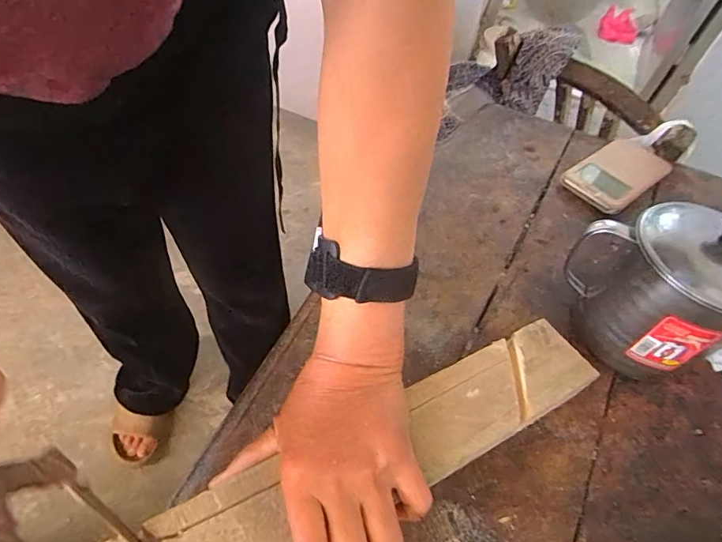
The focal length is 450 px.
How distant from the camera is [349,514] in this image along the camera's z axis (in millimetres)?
238

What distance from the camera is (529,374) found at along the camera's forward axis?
0.327 meters

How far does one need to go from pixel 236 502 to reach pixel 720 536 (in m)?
0.322

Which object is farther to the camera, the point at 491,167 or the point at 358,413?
the point at 491,167

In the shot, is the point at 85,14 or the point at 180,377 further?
the point at 180,377

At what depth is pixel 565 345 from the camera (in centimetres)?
34.5

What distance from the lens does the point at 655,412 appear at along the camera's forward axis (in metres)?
0.360

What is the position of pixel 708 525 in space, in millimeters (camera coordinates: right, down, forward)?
(237, 175, 309)

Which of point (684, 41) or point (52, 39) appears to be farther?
point (684, 41)

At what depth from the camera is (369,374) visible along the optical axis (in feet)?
0.916

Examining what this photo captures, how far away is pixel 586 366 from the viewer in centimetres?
33.7

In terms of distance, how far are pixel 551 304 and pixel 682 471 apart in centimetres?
15.8

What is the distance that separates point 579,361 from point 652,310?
0.061 m

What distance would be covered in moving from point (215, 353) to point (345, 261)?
829 mm

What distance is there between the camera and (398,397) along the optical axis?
285mm

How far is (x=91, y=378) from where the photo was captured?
3.011 ft

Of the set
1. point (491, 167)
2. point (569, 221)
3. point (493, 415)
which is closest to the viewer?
point (493, 415)

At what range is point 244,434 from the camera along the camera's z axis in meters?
0.310

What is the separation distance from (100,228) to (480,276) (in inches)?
15.95

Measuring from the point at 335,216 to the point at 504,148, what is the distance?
39.2 centimetres

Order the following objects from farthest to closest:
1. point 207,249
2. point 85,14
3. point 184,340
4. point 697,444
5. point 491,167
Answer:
point 184,340 > point 207,249 > point 491,167 > point 697,444 > point 85,14

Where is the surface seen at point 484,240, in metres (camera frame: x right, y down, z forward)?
(0.124, -0.030, 0.461)

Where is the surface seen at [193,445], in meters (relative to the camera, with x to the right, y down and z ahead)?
(-0.342, 0.355, 0.882)
